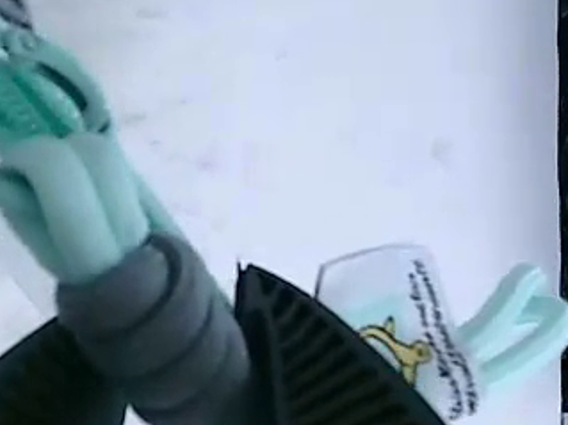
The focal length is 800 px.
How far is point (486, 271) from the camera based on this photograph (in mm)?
439

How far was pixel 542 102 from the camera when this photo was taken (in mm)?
459

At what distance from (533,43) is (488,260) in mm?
123

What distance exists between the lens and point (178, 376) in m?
0.105

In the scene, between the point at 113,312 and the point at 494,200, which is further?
the point at 494,200

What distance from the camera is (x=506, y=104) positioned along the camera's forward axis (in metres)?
0.444

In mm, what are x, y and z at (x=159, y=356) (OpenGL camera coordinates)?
(-16, -18, -102)

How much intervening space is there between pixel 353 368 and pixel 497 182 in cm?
34.9

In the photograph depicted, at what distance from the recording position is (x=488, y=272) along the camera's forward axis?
0.440 m

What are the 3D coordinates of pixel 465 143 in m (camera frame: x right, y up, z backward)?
(0.094, 0.036, -0.426)

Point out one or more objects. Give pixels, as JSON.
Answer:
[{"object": "teal cord", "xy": [70, 198]}, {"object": "white tag", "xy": [406, 315]}]

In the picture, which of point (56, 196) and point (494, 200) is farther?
point (494, 200)

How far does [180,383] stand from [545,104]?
39.9 centimetres

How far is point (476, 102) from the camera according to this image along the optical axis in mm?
431

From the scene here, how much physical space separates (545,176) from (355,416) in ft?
1.268

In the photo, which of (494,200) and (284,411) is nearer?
(284,411)

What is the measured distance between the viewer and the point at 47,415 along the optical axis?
99mm

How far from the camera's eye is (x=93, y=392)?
0.106 metres
